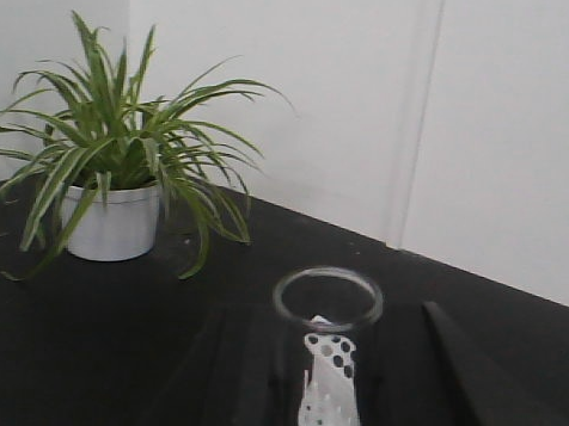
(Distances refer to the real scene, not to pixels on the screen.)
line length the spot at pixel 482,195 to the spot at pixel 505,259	12.5 centimeters
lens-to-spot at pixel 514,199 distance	101.1 centimeters
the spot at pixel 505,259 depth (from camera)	105.0 centimeters
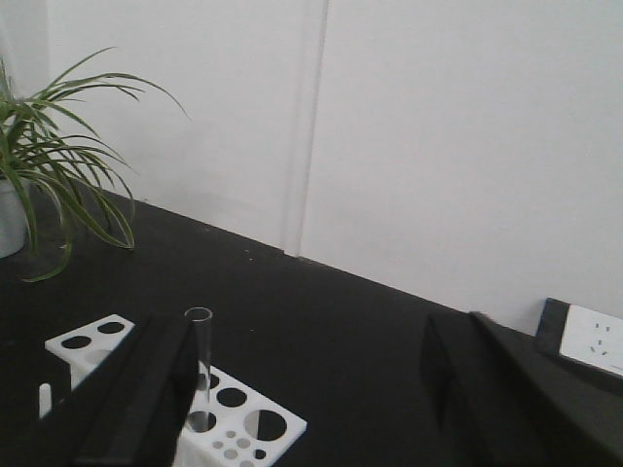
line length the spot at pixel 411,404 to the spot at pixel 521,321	29.9 centimeters
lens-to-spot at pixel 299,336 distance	65.2 centimeters
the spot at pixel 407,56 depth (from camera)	75.2 centimeters
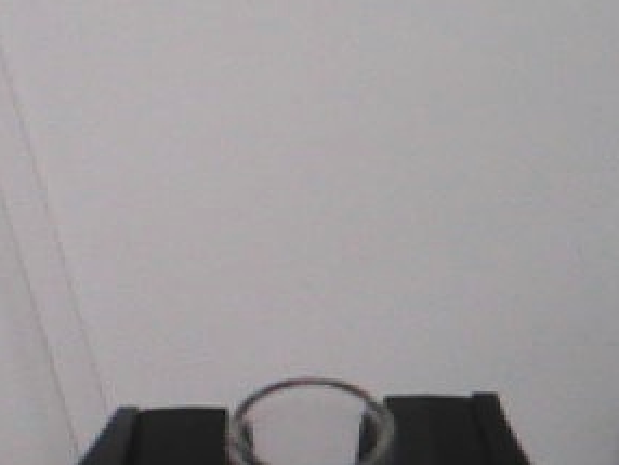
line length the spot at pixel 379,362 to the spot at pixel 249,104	22.3 centimeters
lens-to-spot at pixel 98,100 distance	69.9 centimeters
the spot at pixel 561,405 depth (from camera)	86.7 centimeters
